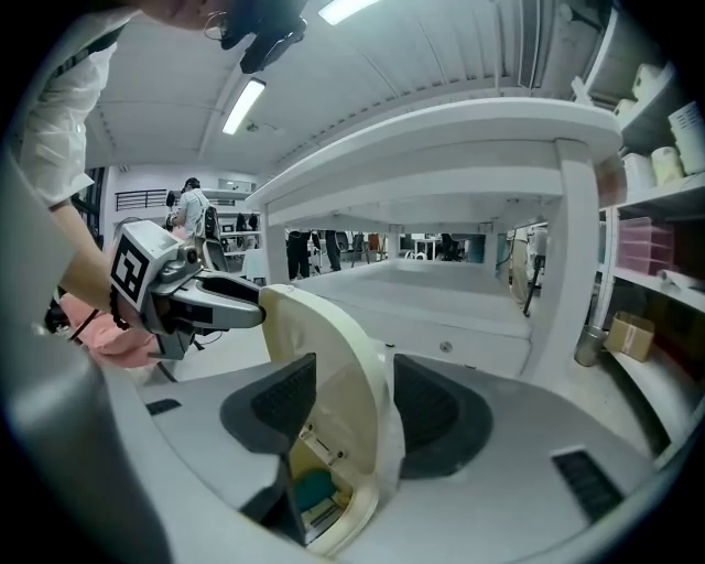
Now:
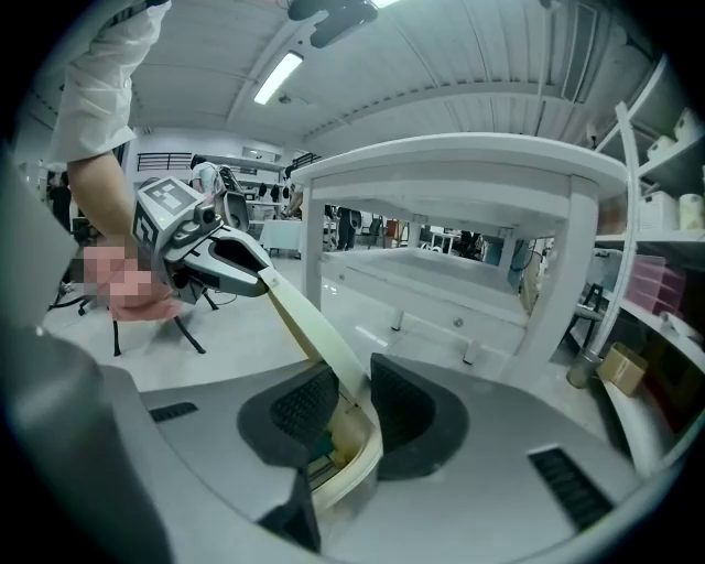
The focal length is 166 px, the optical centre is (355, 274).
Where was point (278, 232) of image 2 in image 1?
[259, 262]
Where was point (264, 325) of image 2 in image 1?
[253, 361]
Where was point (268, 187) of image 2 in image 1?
[245, 217]
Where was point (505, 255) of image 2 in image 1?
[488, 251]
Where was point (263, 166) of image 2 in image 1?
[240, 197]
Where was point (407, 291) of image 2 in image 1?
[380, 316]
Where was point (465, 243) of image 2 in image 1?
[447, 245]
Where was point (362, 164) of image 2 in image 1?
[308, 179]
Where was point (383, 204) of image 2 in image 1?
[352, 219]
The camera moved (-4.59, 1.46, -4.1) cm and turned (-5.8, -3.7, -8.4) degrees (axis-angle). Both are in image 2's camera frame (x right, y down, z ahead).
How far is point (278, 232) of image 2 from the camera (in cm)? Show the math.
Same point in image 1: (259, 262)
Lens distortion: too large to triangulate
Depth by eye ~ 266.0 cm
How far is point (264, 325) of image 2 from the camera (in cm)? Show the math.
Same point in image 1: (253, 361)
Lens distortion: too large to triangulate
Depth by eye ~ 103.0 cm
